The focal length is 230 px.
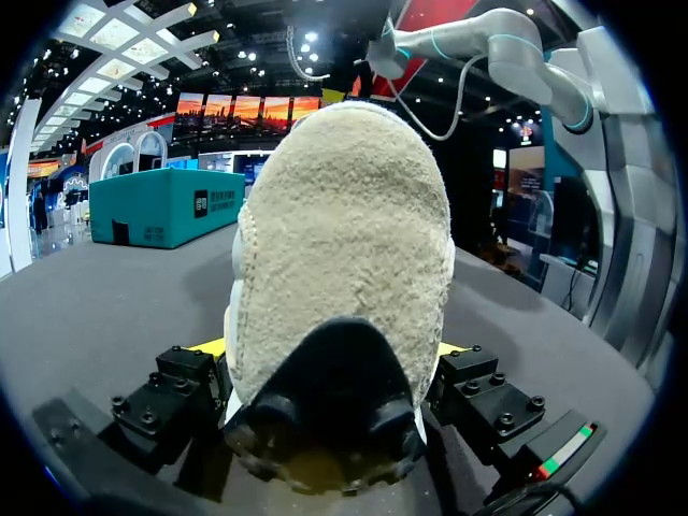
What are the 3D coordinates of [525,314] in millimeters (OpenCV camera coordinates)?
(224, 69, 192)

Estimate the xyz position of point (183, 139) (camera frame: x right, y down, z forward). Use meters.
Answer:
(-3.826, -2.932, 4.213)

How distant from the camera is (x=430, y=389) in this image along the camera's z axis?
3.01 inches

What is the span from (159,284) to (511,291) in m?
0.46

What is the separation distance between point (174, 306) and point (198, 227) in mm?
288

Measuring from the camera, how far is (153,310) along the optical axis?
0.15 meters

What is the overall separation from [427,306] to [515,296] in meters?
0.29

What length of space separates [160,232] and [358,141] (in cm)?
39.5

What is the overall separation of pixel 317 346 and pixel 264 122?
5.70 m

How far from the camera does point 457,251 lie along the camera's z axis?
48.7 centimetres

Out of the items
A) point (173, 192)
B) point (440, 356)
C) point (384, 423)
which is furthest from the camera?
point (173, 192)

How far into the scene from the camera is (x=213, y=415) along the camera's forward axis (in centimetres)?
6.1

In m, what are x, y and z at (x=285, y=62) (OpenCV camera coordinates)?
(-1.185, -4.564, 3.834)

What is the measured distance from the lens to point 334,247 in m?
0.06

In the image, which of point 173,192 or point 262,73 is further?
point 262,73

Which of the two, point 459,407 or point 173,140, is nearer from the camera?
point 459,407

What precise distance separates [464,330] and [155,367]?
0.24 metres

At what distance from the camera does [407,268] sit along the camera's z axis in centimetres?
6.1

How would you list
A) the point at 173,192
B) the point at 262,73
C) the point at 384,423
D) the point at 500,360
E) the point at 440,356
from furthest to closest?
the point at 262,73 > the point at 173,192 > the point at 500,360 > the point at 440,356 > the point at 384,423

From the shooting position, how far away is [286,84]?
4276mm

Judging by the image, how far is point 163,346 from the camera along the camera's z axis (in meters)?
0.12

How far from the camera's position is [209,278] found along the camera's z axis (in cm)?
23.5

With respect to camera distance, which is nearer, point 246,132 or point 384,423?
point 384,423
